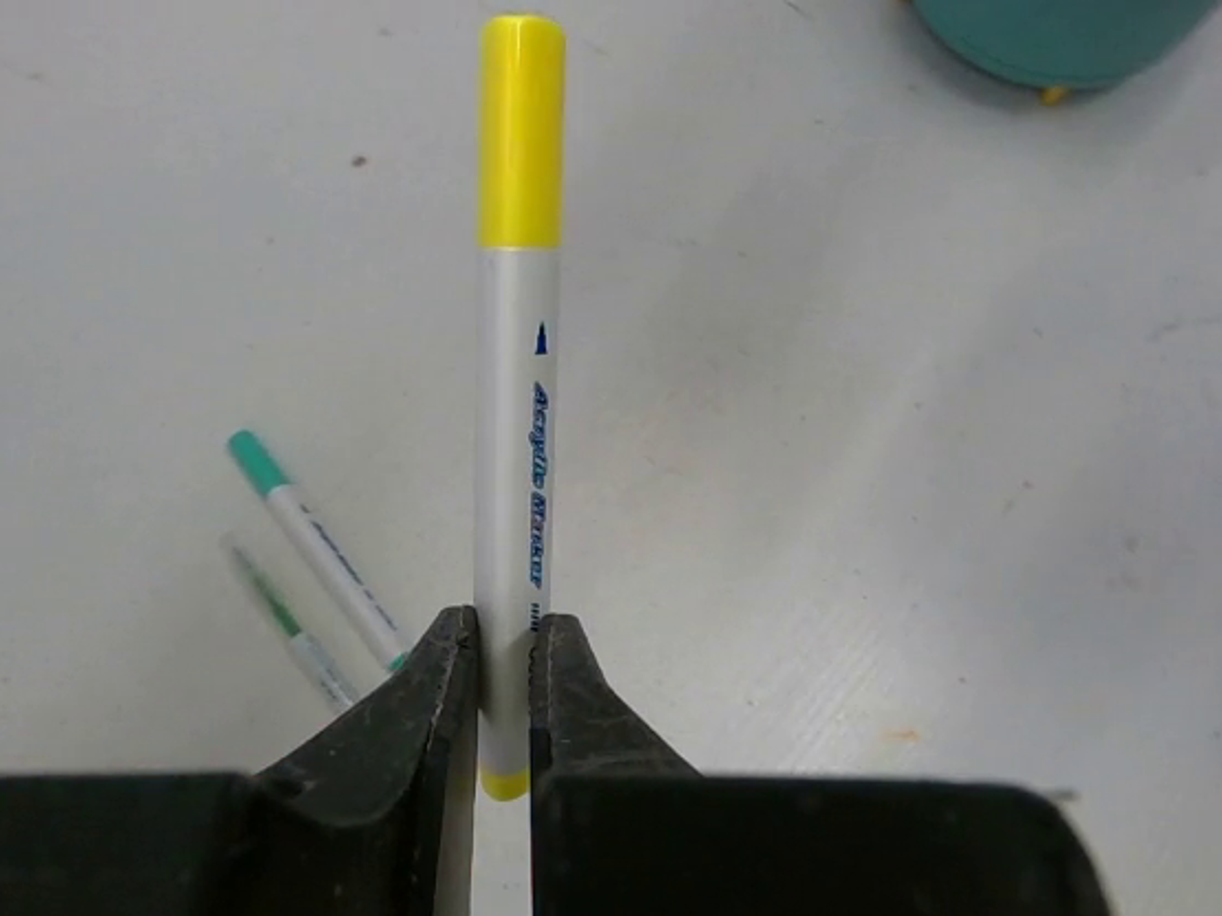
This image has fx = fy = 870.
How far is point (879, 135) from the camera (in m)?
0.406
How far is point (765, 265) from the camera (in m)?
0.388
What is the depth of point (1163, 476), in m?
0.367
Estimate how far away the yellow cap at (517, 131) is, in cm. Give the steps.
Real span ≈ 1.1 cm
Edge pixels: (483, 131), (562, 133)
Span in pixels = √((562 - 483)² + (133 - 131)²) = 79 px
Distance = focal length · real span / span in pixels = 870 · 1.1 / 79 = 12.1 cm
